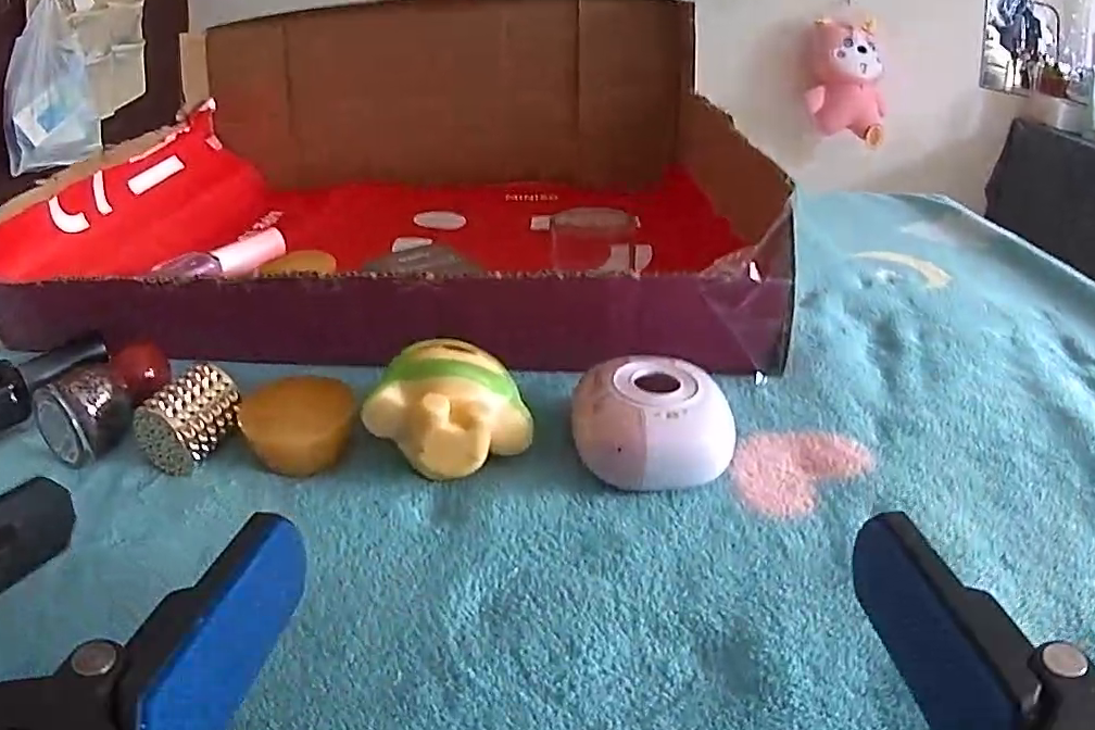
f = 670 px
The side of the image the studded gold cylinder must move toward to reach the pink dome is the right.
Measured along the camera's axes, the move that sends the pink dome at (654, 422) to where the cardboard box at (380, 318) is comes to 3 inches left, 1 inch up and 2 inches forward.
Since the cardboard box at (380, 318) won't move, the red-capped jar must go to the right in the image to meet it.
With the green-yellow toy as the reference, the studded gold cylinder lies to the left in the picture.
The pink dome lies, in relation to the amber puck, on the right side of it in the image.
